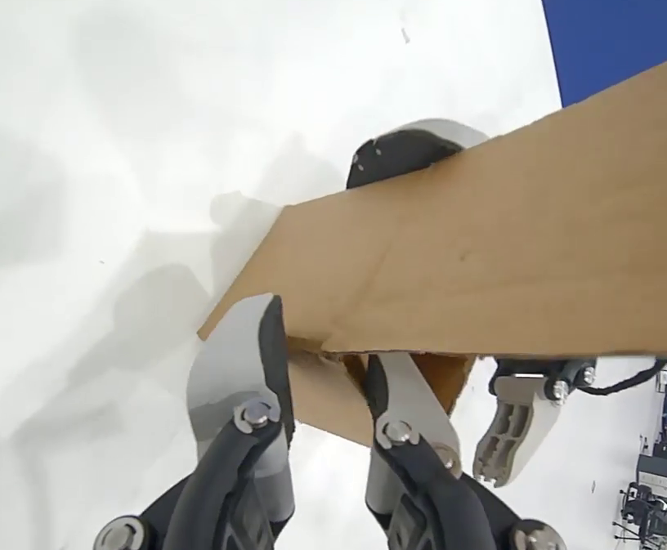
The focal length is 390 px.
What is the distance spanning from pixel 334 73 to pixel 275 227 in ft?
0.322

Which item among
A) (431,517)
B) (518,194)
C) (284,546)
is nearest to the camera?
(431,517)

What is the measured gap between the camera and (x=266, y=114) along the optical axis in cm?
19.4

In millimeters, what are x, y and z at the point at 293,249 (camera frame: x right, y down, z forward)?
(-17, -10, 164)

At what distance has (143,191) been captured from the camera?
0.152m

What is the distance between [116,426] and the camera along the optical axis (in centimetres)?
13.8

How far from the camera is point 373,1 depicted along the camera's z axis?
25.3 cm

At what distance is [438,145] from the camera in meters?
0.141

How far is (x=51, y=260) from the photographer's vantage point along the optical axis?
0.128 meters

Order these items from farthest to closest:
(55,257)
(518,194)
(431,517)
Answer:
(55,257) → (518,194) → (431,517)

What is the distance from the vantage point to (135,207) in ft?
0.490

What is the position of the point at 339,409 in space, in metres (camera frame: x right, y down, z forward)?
(0.002, 0.048, 0.135)

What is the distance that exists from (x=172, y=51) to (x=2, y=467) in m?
0.163

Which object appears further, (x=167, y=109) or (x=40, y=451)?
(x=167, y=109)

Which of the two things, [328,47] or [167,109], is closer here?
[167,109]

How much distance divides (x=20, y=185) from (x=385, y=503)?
0.470ft

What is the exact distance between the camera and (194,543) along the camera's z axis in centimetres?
5.8

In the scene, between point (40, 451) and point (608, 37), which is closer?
point (40, 451)

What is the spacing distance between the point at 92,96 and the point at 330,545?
0.823 ft

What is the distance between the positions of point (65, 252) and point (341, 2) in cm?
19.9

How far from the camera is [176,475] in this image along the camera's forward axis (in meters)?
0.153

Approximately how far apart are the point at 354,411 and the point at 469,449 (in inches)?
10.33

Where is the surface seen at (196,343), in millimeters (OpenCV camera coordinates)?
(-59, 29, 163)
